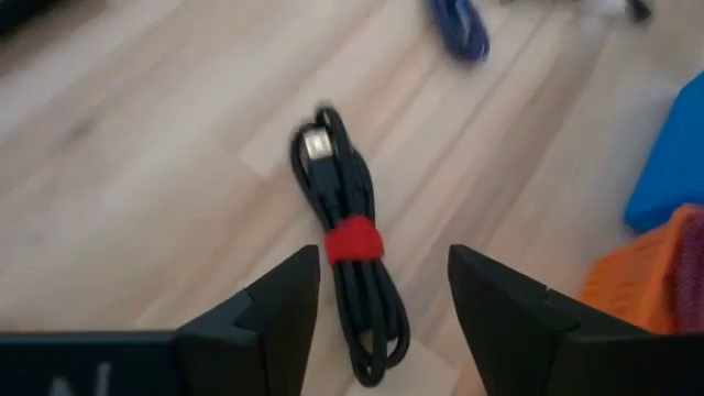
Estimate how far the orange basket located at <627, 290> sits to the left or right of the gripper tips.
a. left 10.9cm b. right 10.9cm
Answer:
b
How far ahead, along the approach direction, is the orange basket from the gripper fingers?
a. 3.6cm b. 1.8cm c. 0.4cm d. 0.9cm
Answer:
a
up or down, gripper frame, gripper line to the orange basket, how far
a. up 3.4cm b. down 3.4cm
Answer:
b
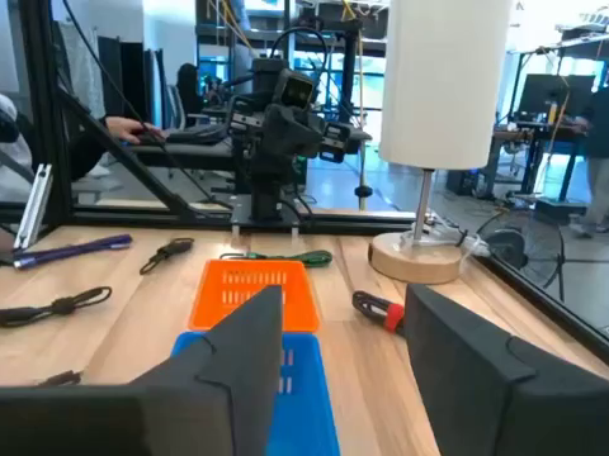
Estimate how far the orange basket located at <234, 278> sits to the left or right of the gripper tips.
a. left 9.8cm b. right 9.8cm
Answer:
a
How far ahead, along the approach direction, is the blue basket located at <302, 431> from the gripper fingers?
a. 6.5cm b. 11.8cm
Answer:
b
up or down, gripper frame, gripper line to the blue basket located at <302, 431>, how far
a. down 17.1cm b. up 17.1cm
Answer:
a
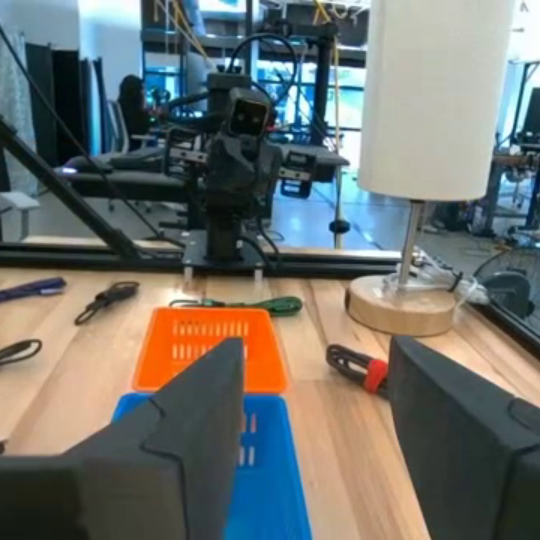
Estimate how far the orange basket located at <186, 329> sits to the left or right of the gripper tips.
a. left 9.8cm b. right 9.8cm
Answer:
a
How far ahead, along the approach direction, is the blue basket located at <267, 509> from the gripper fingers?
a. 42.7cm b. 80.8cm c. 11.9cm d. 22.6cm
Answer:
c
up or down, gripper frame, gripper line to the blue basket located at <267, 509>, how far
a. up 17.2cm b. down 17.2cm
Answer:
b
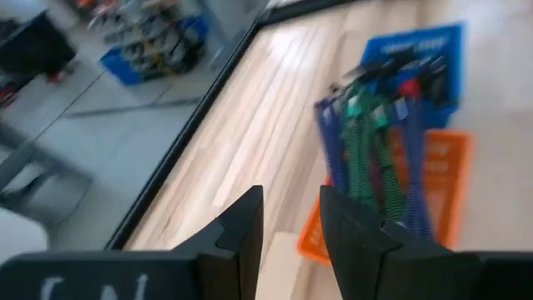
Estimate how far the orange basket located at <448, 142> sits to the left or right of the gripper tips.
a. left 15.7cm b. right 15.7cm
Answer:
b
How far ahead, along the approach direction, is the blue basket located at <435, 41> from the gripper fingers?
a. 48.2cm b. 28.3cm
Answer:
b
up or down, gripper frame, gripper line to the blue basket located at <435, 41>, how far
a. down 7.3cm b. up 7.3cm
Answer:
b
